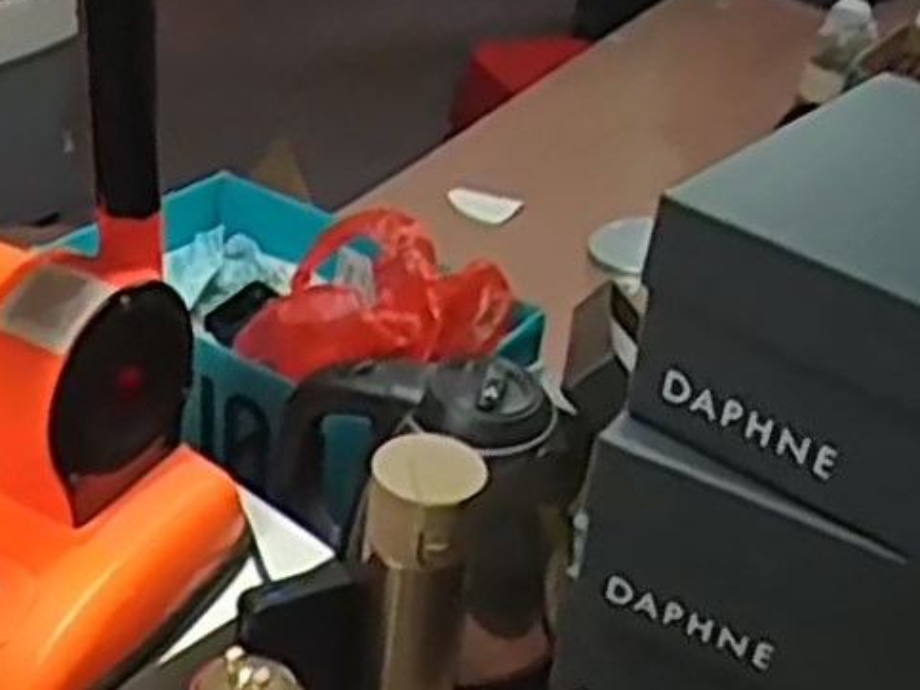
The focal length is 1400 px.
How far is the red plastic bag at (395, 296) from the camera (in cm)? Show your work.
Opposite edges: (234, 338), (514, 299)
True span: about 20.8 cm
Span in the image = sqrt((514 - 234)^2 + (338 - 299)^2) = 283 px
Depth = focal length * true span / span in the image = 1400 * 20.8 / 283 = 102.9 cm
